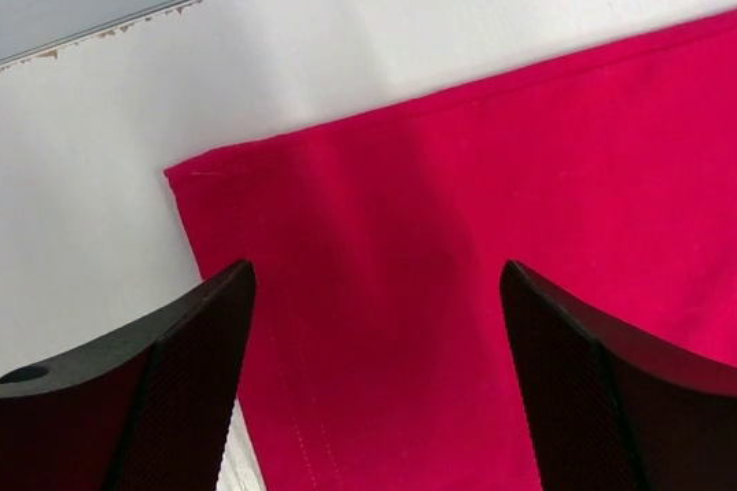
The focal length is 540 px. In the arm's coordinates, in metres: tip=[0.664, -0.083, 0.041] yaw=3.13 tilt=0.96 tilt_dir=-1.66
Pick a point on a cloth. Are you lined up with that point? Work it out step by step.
Cloth: pixel (648, 168)
Going straight down, the gripper lands at: (369, 274)
Offset right in the image ≈ 0.094 m
Offset up in the image ≈ 0.035 m
Image right, in the arm's axes = (cos(yaw), sin(yaw)) = (cos(3.13), sin(3.13)) = (-1.000, 0.012)
Image up, in the arm's axes = (-sin(yaw), cos(yaw)) = (-0.012, -1.000)
Move = offset right × image right + offset up × image up = 0.094 × (-1.000, 0.012) + 0.035 × (-0.012, -1.000) = (-0.094, -0.034) m
Target = tip + move = (0.664, -0.083) + (-0.094, -0.034) = (0.570, -0.117) m
Length of the move = √((-0.094)² + (-0.034)²) = 0.100 m
Lined up (within 0.02 m)? 0.100 ≥ 0.02, so no
